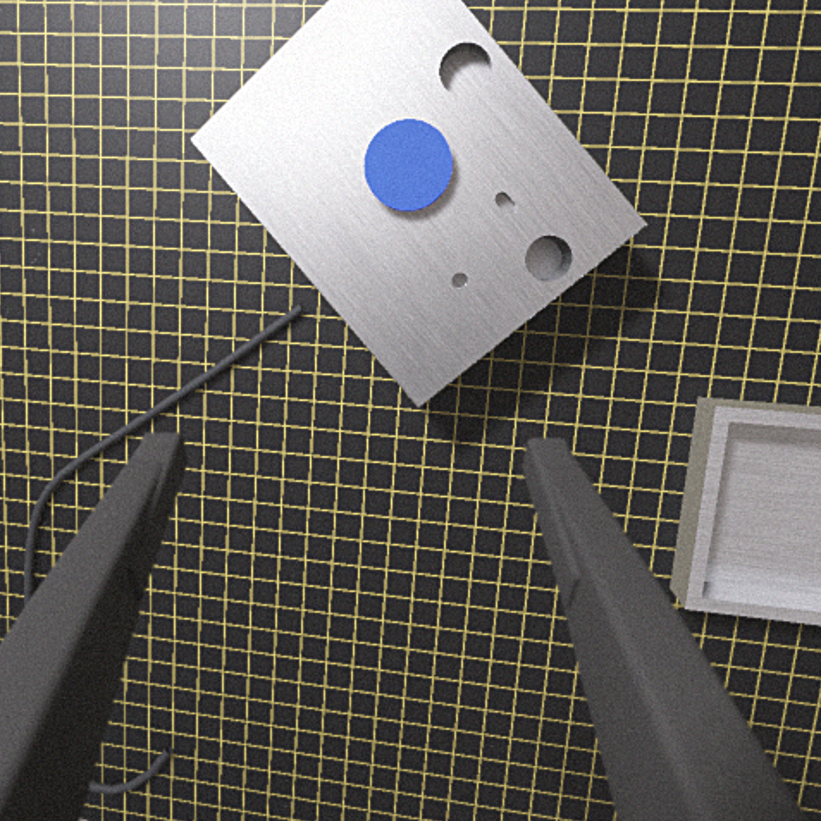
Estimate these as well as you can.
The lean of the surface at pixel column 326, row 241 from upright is 90 deg.
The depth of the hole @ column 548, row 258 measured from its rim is 2.5 cm.
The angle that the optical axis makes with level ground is 77 deg.
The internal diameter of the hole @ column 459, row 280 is 0.7 cm.
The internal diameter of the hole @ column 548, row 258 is 2.0 cm.
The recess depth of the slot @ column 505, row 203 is 0.6 cm.
